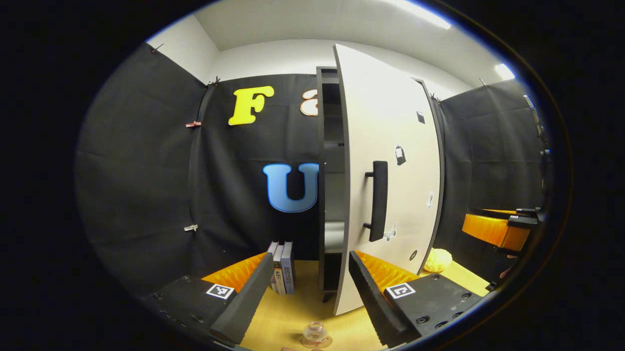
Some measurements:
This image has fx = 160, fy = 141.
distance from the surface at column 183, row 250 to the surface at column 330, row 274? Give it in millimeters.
834 millimeters.
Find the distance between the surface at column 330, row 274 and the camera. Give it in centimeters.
42.3 centimeters.
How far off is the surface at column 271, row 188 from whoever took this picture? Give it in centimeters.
84.6 centimeters.
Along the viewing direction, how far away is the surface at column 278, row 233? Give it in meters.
0.859 meters.
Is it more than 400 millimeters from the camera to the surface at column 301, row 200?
Yes.
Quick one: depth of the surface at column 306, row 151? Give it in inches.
34.0 inches.
